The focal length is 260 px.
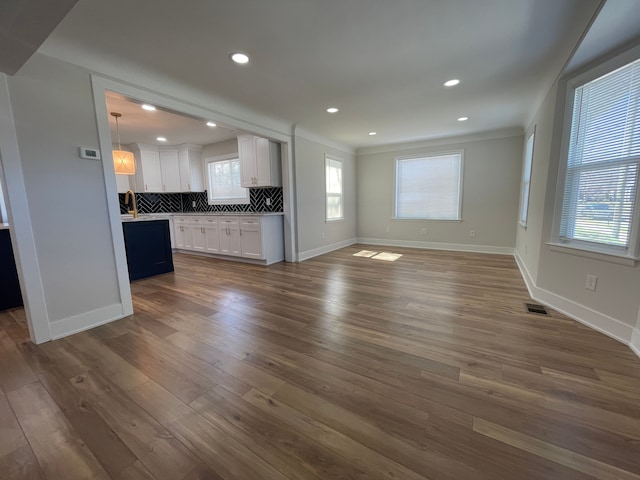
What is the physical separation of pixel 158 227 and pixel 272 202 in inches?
82.5

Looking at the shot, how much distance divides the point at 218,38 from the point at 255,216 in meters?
2.86

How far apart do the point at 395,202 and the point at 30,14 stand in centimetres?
604

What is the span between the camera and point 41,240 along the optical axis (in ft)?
6.98

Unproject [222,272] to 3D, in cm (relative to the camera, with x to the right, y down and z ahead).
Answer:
(-163, 54, 438)

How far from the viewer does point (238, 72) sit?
8.76ft

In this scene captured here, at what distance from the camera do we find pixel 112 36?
6.80 ft

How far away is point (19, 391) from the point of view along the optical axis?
1610 mm

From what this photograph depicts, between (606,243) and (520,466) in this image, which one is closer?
(520,466)

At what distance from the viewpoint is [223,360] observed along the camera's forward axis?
1.90 metres

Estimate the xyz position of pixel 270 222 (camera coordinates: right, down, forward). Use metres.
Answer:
(-0.91, -0.32, 4.83)

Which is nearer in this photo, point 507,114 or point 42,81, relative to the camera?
point 42,81

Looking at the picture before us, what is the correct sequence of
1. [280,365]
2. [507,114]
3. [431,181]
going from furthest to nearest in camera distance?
[431,181], [507,114], [280,365]

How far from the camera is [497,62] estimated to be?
2.56 m

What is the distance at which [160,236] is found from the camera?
4.20 metres

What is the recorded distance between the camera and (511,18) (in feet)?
6.34

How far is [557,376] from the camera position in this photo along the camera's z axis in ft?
5.54

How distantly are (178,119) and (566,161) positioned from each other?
5.14 m

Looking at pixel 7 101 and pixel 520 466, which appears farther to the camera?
pixel 7 101

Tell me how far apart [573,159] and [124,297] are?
15.3ft

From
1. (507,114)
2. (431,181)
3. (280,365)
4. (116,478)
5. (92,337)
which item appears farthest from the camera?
(431,181)

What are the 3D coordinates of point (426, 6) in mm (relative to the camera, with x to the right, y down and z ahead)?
(735, -1612, 1806)

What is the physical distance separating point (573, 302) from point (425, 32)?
9.21 feet
